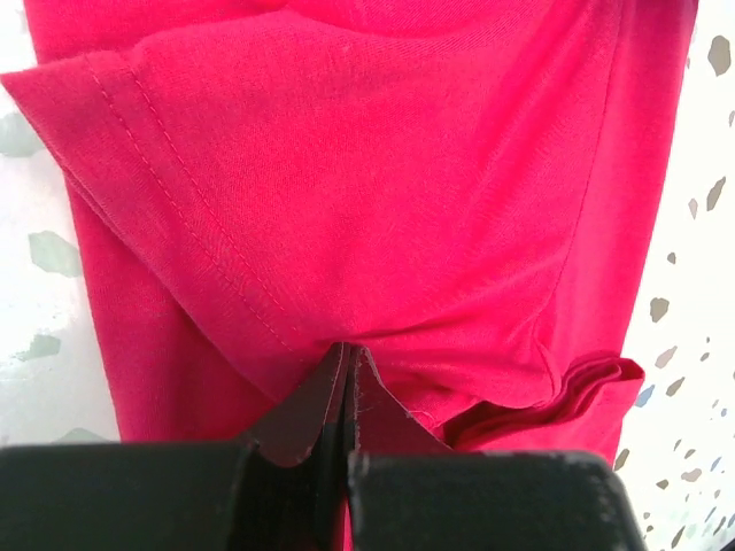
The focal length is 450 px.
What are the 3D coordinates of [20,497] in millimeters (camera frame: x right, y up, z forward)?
(-25, -15, 31)

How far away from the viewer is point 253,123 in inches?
4.70

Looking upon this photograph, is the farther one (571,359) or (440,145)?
(571,359)

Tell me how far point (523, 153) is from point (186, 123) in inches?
4.46

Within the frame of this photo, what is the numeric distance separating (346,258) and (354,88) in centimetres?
5.0

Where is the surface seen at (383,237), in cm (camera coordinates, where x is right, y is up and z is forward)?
(0.3, 1.4, 14.6)

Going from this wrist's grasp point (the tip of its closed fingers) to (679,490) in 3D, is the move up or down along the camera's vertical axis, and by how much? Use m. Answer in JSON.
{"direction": "down", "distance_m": 0.131}

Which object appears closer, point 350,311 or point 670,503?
point 350,311

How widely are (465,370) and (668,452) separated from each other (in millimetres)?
230

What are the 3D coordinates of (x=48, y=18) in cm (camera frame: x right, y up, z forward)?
(-7.1, 5.7, 9.6)

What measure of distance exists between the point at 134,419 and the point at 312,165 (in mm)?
87

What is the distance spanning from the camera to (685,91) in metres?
0.205

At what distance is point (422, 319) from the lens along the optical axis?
6.12 inches

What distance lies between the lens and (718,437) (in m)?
0.332

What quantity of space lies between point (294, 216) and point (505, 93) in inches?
3.40

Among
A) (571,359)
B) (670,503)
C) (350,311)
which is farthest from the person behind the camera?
(670,503)

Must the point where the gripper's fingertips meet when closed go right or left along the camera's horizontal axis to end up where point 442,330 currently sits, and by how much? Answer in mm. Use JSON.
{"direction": "right", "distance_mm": 32}

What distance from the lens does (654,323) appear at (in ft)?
0.810

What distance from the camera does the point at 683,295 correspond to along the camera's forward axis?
25.4cm

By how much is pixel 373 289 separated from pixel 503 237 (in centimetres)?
5.4

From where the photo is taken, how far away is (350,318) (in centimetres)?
14.6

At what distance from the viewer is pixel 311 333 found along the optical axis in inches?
5.59

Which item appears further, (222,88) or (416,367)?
(416,367)

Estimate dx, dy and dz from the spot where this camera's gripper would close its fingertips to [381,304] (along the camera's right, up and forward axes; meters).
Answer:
(0.010, 0.016, 0.001)

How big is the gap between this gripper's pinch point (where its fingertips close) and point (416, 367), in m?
0.025

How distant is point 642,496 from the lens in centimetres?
29.9

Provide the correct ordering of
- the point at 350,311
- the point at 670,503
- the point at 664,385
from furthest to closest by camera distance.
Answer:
1. the point at 670,503
2. the point at 664,385
3. the point at 350,311
